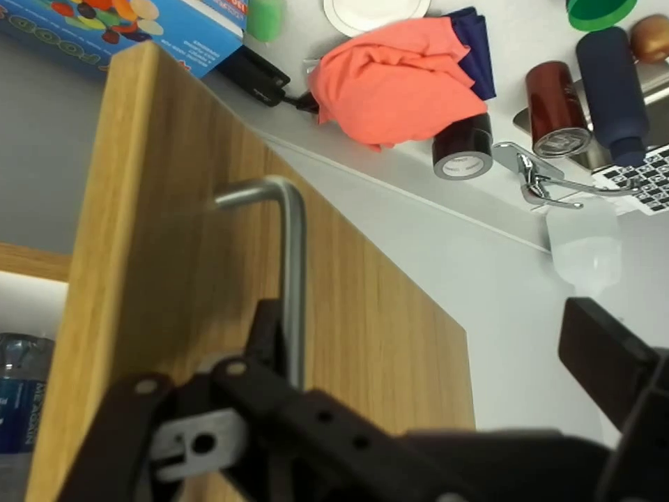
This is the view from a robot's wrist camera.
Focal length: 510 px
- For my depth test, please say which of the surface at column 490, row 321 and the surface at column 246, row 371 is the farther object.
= surface at column 490, row 321
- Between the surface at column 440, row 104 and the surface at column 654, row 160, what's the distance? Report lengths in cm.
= 59.4
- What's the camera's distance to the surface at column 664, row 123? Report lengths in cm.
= 103.0
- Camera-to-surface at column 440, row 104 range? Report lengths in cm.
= 88.8
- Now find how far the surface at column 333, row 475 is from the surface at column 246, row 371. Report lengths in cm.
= 3.9
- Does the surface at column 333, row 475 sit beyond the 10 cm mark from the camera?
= No.
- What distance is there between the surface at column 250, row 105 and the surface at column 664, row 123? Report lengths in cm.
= 81.0
